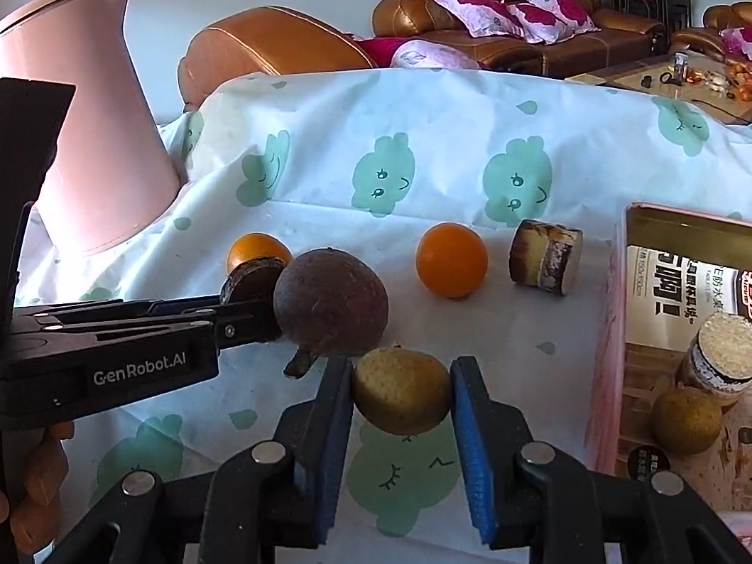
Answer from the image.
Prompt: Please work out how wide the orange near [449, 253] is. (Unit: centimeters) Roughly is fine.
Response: 4

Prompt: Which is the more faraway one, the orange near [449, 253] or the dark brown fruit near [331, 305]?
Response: orange

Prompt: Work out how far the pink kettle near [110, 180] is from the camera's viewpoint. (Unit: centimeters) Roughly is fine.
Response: 29

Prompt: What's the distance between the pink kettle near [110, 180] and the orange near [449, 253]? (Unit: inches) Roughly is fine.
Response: 11

